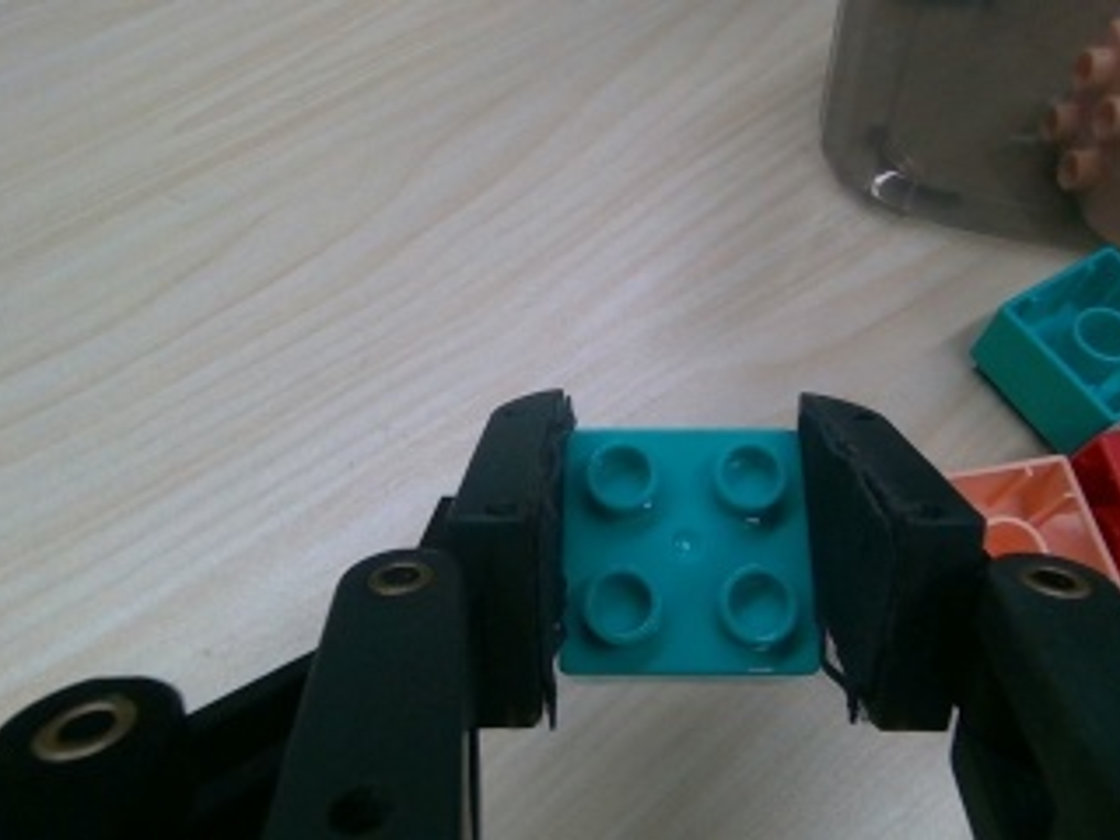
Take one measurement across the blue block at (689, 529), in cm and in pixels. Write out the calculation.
Actual size ≈ 3.2 cm
Edge pixels: (689, 432), (689, 673)
Size in pixels = 673 − 432 = 241 px
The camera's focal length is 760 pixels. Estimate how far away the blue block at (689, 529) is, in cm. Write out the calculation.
Distance = focal length × actual size / size in pixels = 760 × 3.2 / 241 = 10.1 cm
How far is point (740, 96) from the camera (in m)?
0.22
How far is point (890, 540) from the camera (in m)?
0.07
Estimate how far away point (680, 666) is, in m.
0.09
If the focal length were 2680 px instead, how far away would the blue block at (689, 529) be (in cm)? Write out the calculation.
Distance = focal length × actual size / size in pixels = 2680 × 3.2 / 241 = 35.6 cm
